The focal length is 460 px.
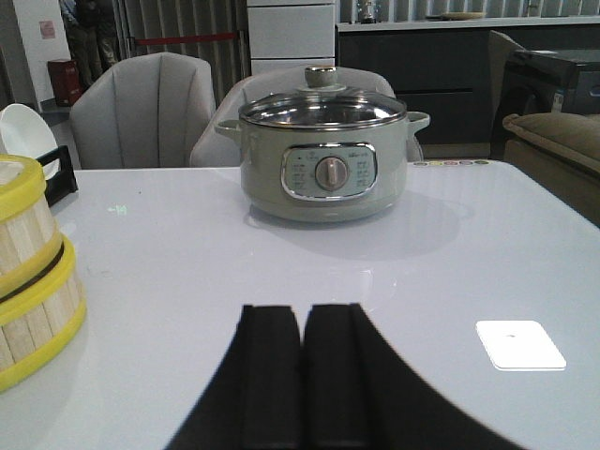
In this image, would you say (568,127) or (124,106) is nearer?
(568,127)

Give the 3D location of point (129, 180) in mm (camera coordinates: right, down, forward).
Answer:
(-300, -61, 832)

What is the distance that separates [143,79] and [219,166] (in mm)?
723

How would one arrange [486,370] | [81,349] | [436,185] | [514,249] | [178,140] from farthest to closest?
[178,140], [436,185], [514,249], [81,349], [486,370]

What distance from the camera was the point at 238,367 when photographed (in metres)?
0.10

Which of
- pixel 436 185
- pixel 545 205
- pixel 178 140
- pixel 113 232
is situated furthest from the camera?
pixel 178 140

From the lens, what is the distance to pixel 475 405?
0.34 m

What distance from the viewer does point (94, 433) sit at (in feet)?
1.07

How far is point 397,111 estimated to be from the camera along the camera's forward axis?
0.62 m

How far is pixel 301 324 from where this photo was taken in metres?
0.43

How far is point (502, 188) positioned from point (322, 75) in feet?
1.14

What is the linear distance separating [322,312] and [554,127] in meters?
1.50

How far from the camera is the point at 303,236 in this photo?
600mm

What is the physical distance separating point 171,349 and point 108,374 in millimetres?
52

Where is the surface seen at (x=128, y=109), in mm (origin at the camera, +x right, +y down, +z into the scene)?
(-548, -342, 1513)

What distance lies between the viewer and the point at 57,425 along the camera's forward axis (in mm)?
332

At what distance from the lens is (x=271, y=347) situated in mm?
113

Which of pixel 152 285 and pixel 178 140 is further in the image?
pixel 178 140

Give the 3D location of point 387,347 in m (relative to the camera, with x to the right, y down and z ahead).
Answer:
(0.021, 0.031, 0.109)

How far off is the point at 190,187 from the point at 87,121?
85.9 centimetres

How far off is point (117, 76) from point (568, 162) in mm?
1381

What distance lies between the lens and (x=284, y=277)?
510 mm

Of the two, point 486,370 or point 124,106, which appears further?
point 124,106
